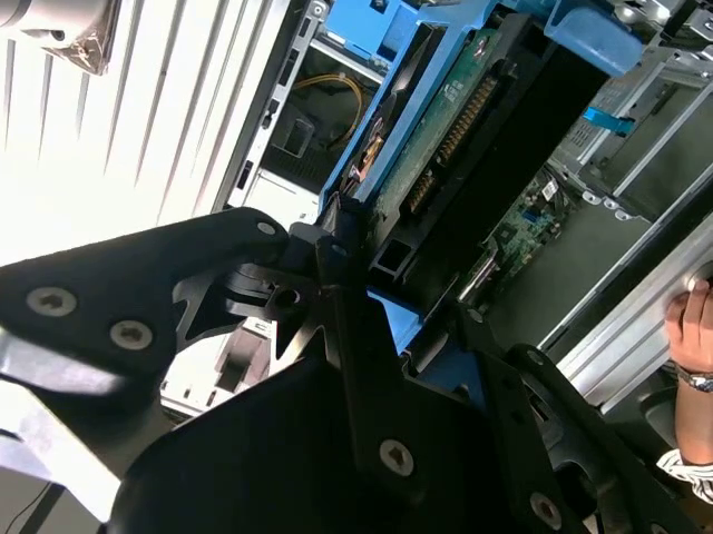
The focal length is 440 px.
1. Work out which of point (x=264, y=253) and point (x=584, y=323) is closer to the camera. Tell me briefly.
Point (x=264, y=253).
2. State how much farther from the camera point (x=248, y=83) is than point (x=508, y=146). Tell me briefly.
Around 38.0 cm, I think.
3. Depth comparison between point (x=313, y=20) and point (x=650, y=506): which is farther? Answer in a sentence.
Point (x=313, y=20) is further away.
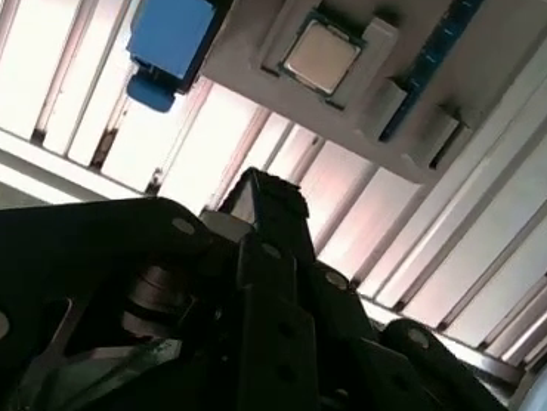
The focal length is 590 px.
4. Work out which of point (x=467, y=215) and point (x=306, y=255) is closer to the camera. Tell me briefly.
Point (x=306, y=255).
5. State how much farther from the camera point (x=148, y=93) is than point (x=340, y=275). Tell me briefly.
Around 6.1 cm, I think.
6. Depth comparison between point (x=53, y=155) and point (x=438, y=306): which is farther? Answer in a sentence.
Point (x=438, y=306) is further away.
